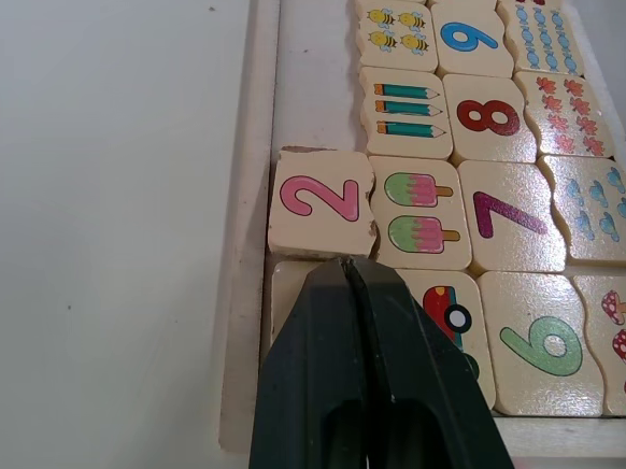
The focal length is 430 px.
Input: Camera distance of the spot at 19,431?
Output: Roughly 0.088 meters.
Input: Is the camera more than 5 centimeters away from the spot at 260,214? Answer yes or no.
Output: Yes.
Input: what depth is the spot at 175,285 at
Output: Roughly 0.105 meters.
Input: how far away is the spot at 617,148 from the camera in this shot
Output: Roughly 0.141 meters.
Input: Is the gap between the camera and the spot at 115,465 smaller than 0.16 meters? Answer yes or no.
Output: Yes.
